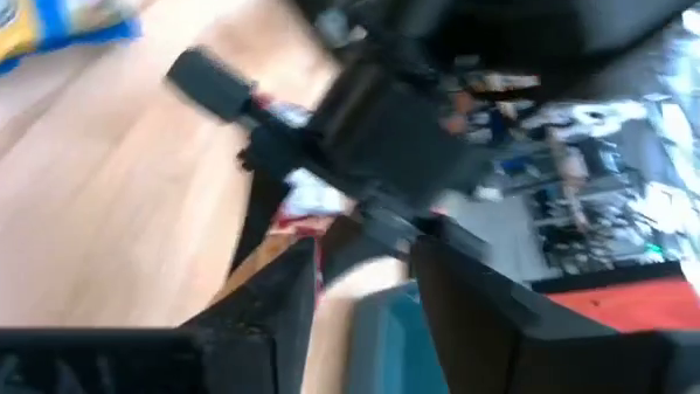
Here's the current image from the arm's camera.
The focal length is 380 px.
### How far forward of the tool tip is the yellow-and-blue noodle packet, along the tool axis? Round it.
approx. 14 centimeters

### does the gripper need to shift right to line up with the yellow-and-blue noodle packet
no

